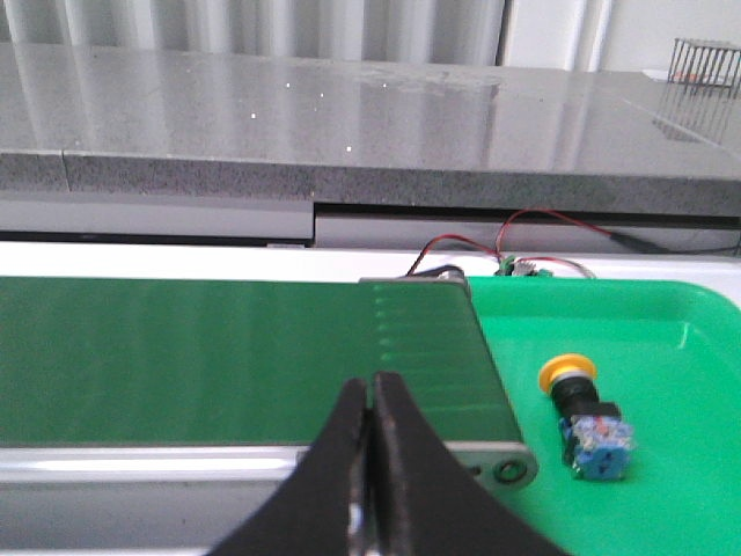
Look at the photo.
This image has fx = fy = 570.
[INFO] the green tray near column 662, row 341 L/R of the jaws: right
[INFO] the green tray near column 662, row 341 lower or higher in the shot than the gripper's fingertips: higher
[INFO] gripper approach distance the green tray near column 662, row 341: 12.7 inches
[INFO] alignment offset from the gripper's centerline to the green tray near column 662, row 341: 9.3 inches right; 6.0 inches down
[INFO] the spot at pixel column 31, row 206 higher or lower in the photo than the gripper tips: higher
